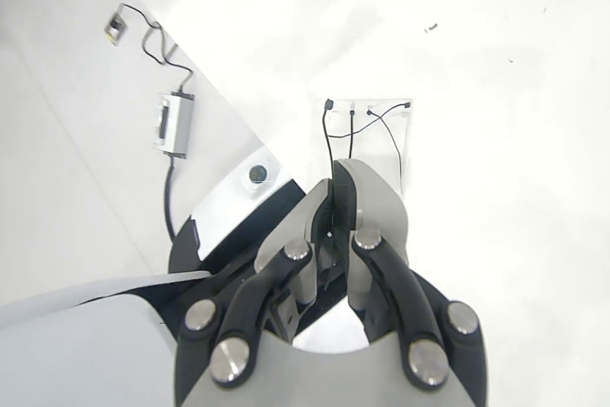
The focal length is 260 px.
Prompt: Compute the real length of the grey power adapter. No need to be exact.
Response: Approx. 27 cm

